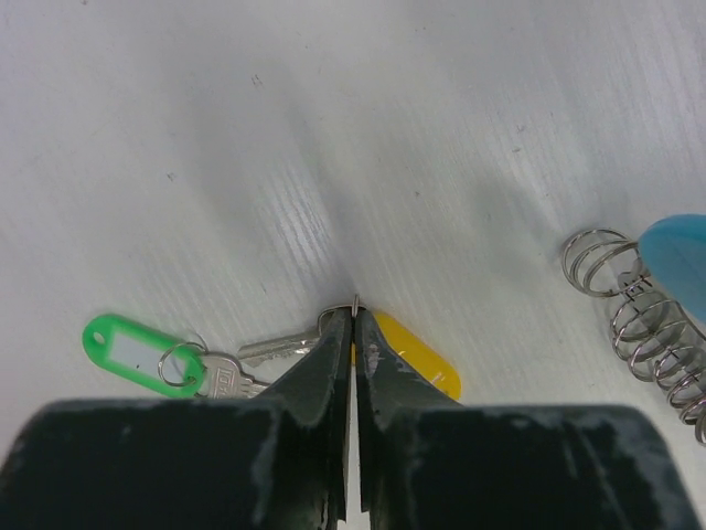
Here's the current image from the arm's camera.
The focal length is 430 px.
Q: Would you say the surface at <623, 82> or the green-tagged key at pixel <138, 353> is farther from the camera?
A: The green-tagged key at pixel <138, 353>
Q: How far is the surface at <157, 388> from me, looking through this camera (mm)? Roughly is fine. Don't use digits.
A: One hundred sixty-three millimetres
Q: What depth does the camera see the surface at <368, 134> at (mm)? Roughly is fine. Don't use digits.
A: One hundred thirty-seven millimetres
Q: Could you estimate how far the surface at <71, 191> is from the camera (mm)? Roughly is fine. Don't use digits.
A: One hundred forty-seven millimetres
